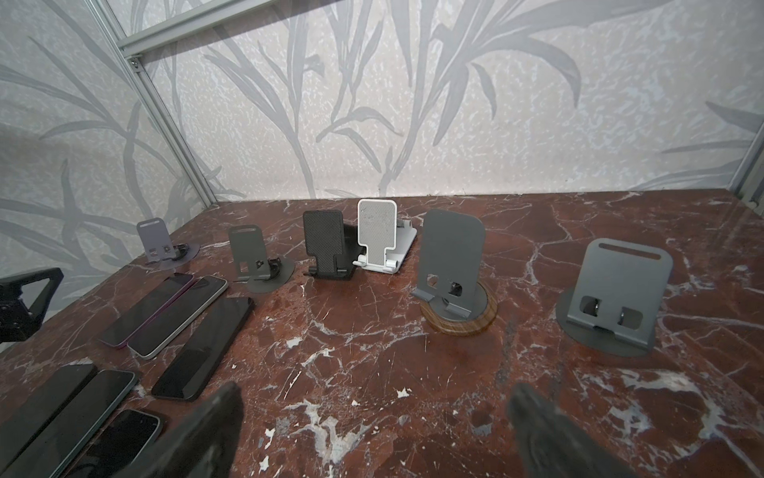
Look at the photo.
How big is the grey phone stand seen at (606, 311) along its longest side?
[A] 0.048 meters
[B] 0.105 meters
B
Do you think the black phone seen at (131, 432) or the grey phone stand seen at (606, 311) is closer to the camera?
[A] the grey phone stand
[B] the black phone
A
